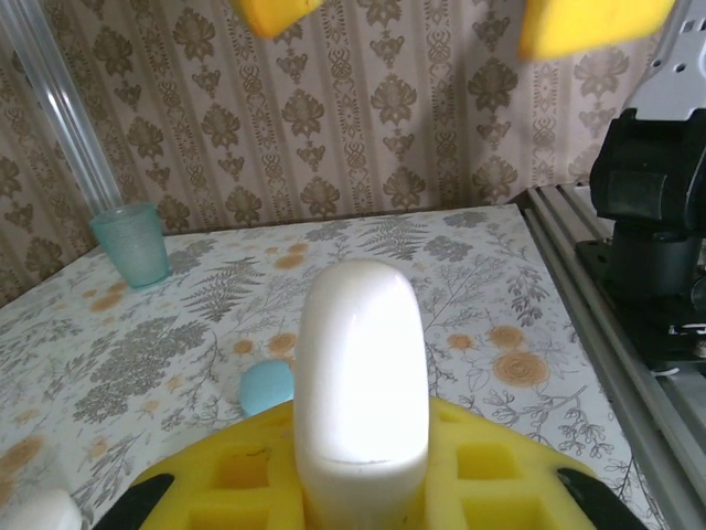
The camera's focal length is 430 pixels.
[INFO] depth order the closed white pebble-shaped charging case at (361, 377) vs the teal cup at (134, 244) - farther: the teal cup
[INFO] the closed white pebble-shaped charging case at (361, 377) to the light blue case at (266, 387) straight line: 0.276 metres
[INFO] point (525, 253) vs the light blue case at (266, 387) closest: the light blue case at (266, 387)
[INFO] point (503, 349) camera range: 0.350 metres
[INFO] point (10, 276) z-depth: 0.617 metres
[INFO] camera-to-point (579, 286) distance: 0.411 metres
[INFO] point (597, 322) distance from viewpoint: 0.366 metres
